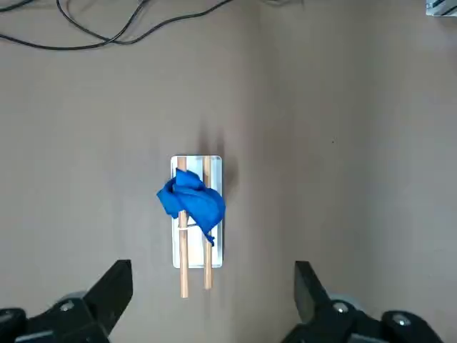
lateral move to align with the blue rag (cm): 5.7 left
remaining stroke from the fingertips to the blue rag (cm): 28.5
